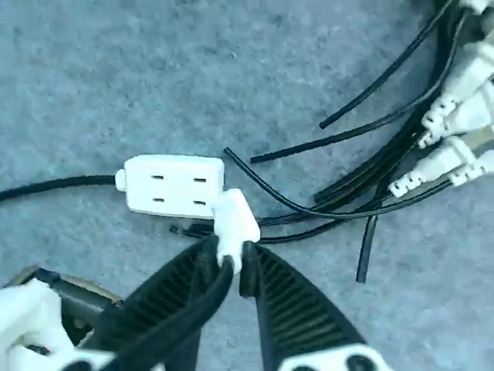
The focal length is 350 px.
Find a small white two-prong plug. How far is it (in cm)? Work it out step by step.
Location: (233, 222)
Edges: (215, 233), (259, 229)
Size in pixels = √((259 − 215)² + (233 − 229)²) = 44 px
True size ≈ 1.8 cm
Distance = focal length × true size / size in pixels = 350 × 1.8 / 44 = 14.3 cm
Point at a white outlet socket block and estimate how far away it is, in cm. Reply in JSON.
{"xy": [174, 185], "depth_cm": 17.7}
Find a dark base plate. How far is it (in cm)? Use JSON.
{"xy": [83, 300], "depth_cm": 20.5}
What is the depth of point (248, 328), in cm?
21.2
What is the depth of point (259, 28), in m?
0.170
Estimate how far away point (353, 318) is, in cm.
20.3
